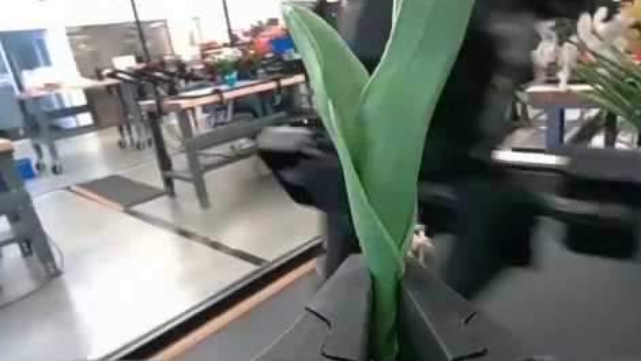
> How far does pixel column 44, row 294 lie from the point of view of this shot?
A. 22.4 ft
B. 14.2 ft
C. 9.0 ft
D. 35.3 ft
C
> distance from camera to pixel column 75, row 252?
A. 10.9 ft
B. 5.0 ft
A
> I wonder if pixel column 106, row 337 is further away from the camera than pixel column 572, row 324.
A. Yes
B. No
A
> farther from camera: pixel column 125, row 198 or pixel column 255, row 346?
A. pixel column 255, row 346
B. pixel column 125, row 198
B
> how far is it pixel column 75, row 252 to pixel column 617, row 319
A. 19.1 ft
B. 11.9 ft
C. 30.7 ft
B
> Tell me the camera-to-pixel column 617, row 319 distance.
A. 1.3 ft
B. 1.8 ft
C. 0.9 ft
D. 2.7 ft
A
